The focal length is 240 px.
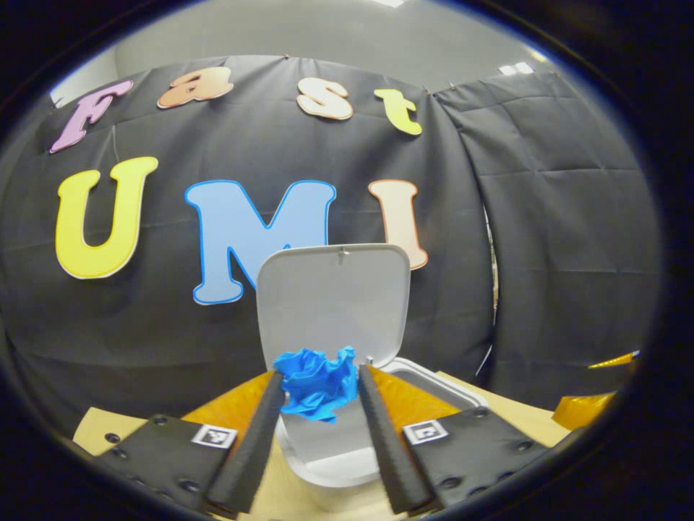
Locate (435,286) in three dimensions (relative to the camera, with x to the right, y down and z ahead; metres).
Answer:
(0.324, 0.105, 0.794)

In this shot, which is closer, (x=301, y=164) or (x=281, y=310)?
(x=281, y=310)

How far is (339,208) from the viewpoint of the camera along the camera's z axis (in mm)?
635

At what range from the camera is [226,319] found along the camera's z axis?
1.564 ft

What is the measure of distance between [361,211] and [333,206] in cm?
9.1

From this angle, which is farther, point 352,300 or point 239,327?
point 239,327

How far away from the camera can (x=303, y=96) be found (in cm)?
60.8

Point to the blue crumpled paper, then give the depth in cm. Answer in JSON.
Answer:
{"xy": [317, 382], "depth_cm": 12.1}

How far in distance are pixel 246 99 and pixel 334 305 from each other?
29.59 inches

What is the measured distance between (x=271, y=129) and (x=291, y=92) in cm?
23.6

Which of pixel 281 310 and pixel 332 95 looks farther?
pixel 332 95

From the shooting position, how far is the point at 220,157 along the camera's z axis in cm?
48.5

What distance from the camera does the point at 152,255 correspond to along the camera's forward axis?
0.40 metres

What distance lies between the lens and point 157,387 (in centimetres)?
36.1

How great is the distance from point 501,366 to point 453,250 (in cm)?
59.0

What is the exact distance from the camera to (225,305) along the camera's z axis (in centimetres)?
47.9

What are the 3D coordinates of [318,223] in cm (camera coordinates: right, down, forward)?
(-7.4, -11.2, 60.0)

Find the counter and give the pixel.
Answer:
(281, 496)

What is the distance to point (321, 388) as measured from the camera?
0.12 m
